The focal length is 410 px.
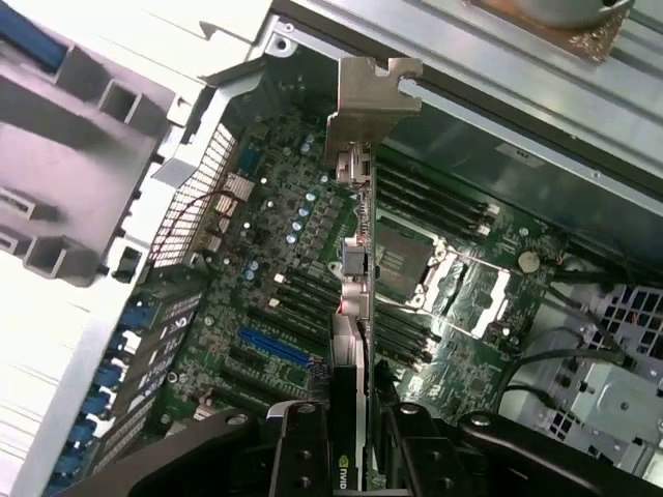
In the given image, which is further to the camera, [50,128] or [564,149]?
[50,128]

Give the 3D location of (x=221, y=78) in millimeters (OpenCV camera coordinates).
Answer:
(-62, -99, 230)

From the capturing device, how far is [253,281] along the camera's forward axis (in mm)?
371

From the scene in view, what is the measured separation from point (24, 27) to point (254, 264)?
0.817ft

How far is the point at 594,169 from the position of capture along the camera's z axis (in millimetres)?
224

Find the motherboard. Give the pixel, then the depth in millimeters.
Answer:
[280, 237], 372 millimeters

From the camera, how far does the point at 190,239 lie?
32.9 centimetres

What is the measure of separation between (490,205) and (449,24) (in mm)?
185

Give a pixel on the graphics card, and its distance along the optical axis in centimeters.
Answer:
(352, 312), 15.5 centimeters

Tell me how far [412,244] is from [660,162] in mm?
256

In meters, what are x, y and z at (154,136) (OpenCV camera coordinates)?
(-0.167, -0.111, 0.385)

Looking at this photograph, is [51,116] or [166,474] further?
[51,116]

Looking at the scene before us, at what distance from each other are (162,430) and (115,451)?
0.067 metres

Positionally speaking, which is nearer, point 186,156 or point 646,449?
point 186,156

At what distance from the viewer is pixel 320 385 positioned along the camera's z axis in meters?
0.132

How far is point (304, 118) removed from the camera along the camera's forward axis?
369 millimetres

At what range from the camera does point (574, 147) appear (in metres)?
0.222

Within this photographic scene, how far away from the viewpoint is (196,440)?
89mm

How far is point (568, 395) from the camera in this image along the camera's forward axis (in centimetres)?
30.6
